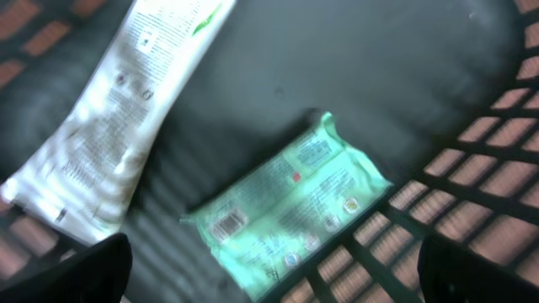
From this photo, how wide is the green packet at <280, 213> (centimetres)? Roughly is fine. 7 centimetres, roughly.
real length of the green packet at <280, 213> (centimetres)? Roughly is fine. It comes to about 13 centimetres.
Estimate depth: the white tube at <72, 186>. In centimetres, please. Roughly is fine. 17 centimetres from the camera.
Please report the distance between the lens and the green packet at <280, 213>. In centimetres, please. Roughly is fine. Roughly 19 centimetres from the viewpoint.
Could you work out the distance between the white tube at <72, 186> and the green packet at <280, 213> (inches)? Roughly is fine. Around 5 inches.
